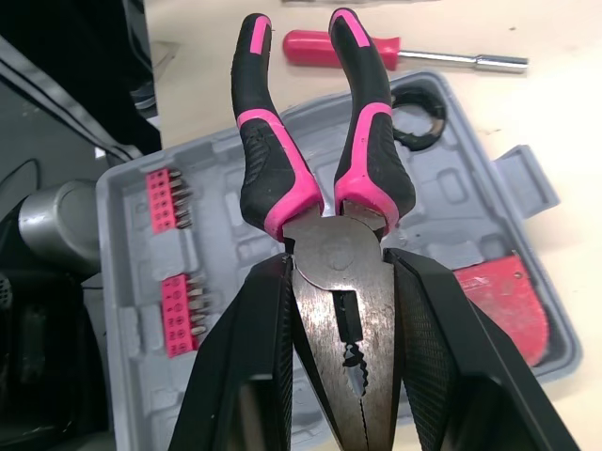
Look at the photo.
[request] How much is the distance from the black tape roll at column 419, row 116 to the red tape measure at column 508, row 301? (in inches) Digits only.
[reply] 5.2
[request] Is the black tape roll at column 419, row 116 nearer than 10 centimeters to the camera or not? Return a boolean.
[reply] false
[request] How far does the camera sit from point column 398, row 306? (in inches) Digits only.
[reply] 3.3
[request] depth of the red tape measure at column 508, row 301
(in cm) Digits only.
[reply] 19.5
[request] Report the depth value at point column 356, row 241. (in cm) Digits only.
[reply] 8.9
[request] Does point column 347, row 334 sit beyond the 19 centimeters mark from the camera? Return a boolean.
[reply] false
